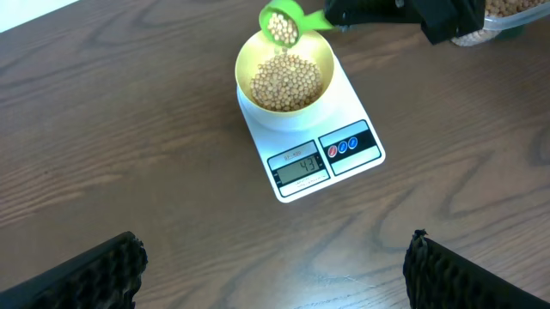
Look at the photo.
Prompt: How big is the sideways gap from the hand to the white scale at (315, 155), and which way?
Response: 50 mm right

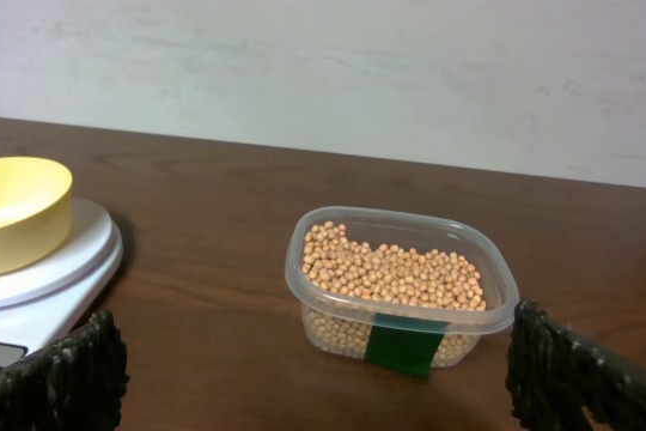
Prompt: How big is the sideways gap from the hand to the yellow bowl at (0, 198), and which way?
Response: 272 mm left

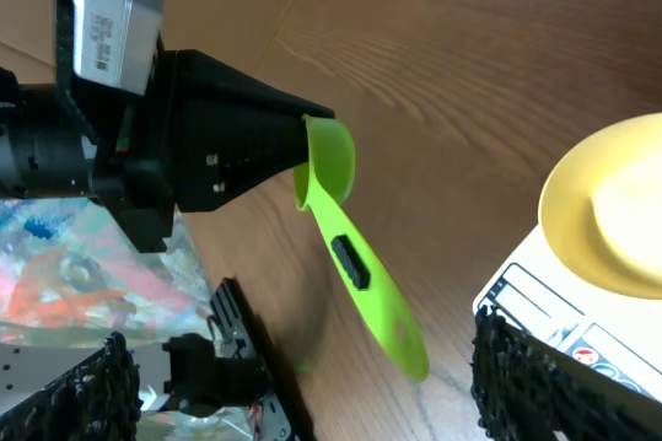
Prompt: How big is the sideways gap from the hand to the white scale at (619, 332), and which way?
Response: 233 mm right

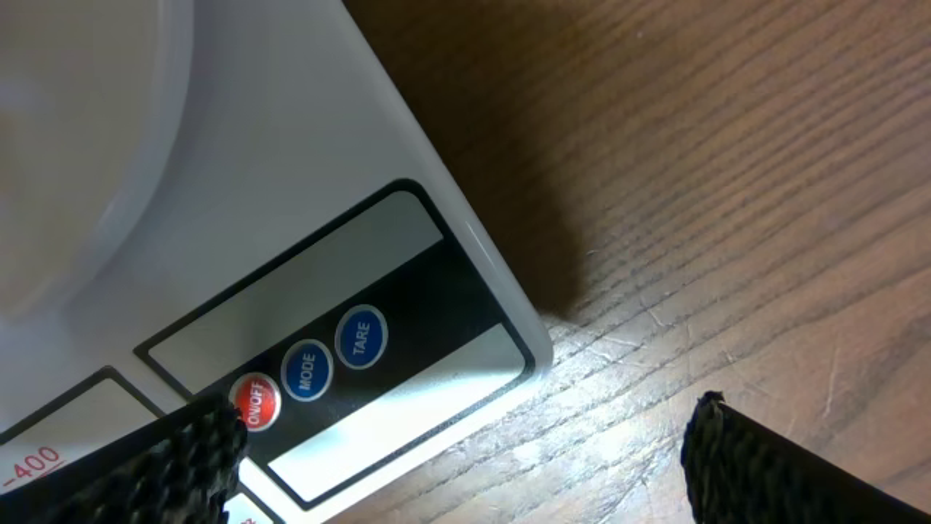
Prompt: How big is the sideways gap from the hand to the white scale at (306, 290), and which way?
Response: 32 mm left

